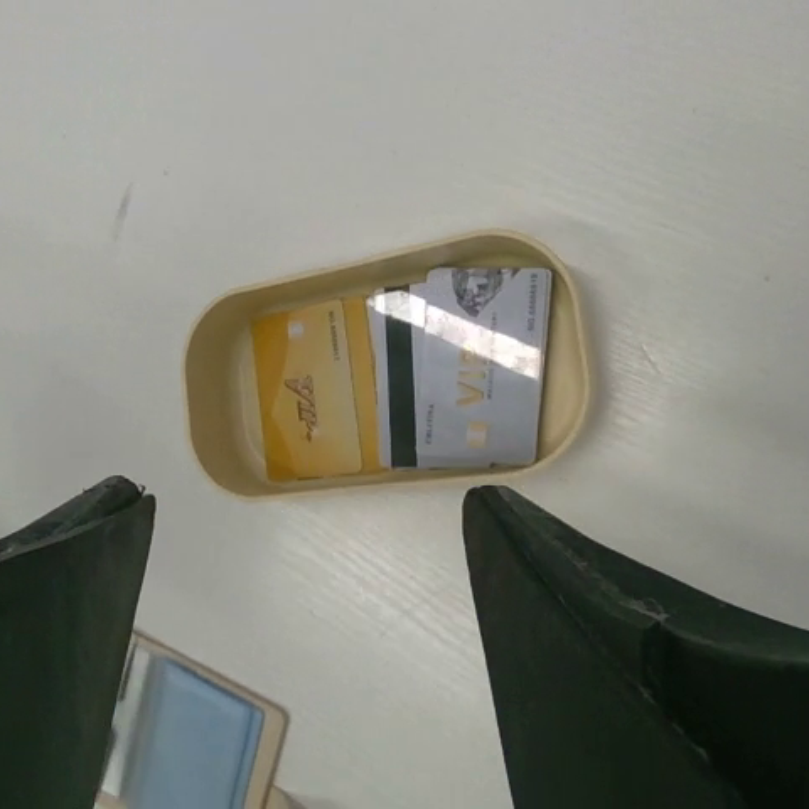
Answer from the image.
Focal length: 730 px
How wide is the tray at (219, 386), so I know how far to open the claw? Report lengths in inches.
4.2 in
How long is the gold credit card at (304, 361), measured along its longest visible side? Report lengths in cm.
8.4 cm
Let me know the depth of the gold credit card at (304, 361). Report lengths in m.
0.369 m
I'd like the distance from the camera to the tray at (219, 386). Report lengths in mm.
378 mm
